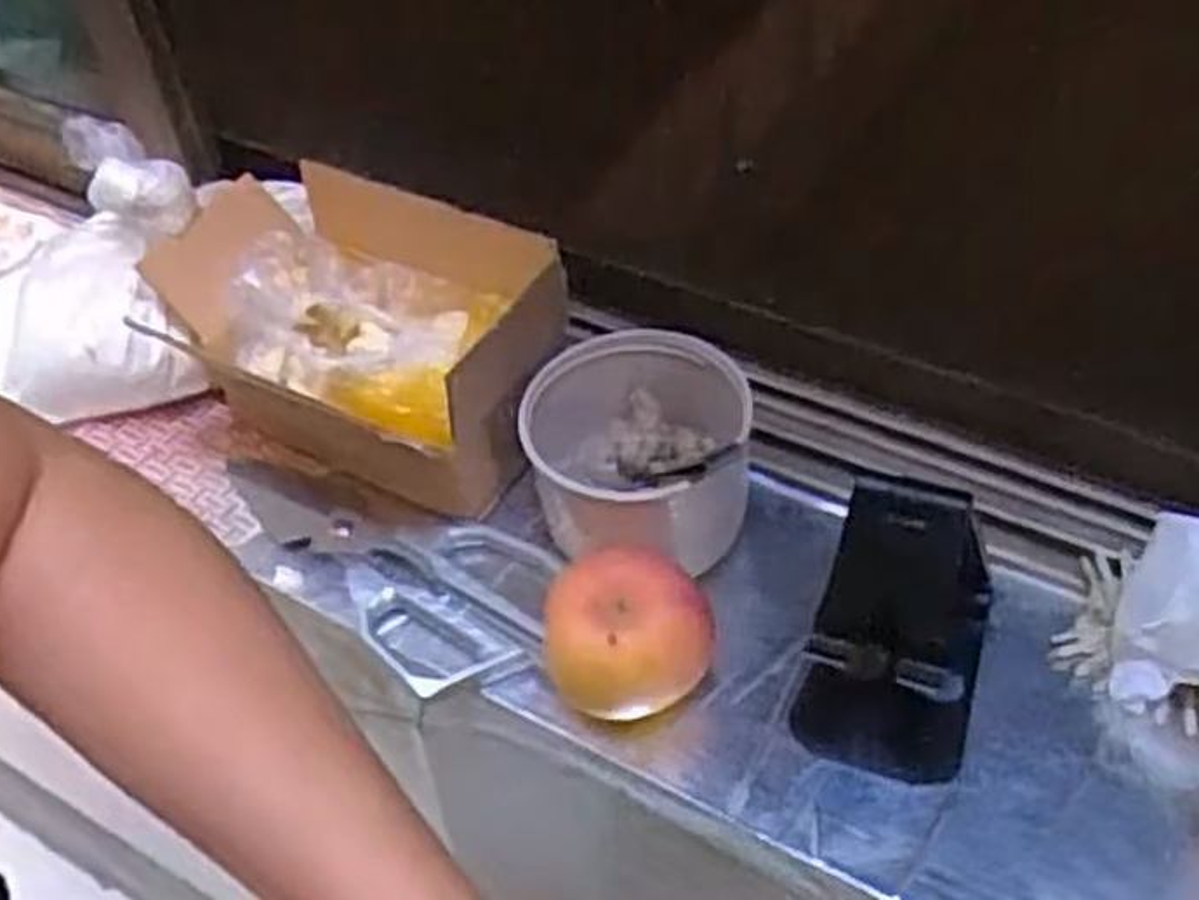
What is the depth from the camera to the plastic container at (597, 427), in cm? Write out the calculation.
Edges: (692, 336), (692, 577)
Real size across the line of sight ~ 11.9 cm
Apparent size = 577 - 336 = 241 px
Focal length ~ 1270 px
Depth = focal length * real size / apparent size = 1270 * 11.9 / 241 = 62.7 cm
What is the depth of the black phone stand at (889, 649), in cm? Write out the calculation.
Edges: (941, 485), (866, 771)
Real size across the line of sight ~ 12.4 cm
Apparent size = sqrt((941 - 866)**2 + (771 - 485)**2) = 296 px
Depth = focal length * real size / apparent size = 1270 * 12.4 / 296 = 53.2 cm
